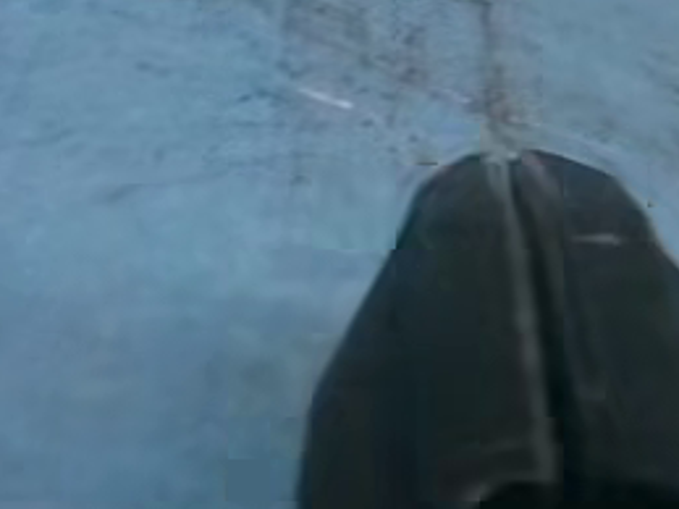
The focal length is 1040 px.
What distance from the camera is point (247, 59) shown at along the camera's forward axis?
0.538 ft

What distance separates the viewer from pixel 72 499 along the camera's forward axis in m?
0.10

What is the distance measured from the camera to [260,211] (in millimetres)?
141

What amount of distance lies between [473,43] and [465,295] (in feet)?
0.43

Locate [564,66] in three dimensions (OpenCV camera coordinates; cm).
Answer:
(4.5, -3.7, 20.5)

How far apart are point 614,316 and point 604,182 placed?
0.72 inches

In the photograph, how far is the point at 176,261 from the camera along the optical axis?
0.13 metres

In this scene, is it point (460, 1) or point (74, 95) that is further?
point (460, 1)

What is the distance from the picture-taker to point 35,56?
144mm

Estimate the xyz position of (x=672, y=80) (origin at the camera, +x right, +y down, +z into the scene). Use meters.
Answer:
(0.072, -0.037, 0.219)

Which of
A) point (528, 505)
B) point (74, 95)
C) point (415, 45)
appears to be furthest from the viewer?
point (415, 45)

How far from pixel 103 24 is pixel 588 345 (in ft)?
0.35

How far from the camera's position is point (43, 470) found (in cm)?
10.3

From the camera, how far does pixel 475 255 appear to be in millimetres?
78

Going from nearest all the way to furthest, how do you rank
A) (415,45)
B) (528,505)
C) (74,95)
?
(528,505) < (74,95) < (415,45)

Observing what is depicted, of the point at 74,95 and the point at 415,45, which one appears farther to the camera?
the point at 415,45

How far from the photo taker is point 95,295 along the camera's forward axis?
12.0 cm

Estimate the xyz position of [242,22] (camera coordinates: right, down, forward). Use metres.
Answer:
(-0.016, -0.038, 0.171)

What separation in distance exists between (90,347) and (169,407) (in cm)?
1.1

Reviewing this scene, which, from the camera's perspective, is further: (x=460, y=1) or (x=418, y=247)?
(x=460, y=1)

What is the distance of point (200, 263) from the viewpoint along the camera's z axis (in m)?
0.13
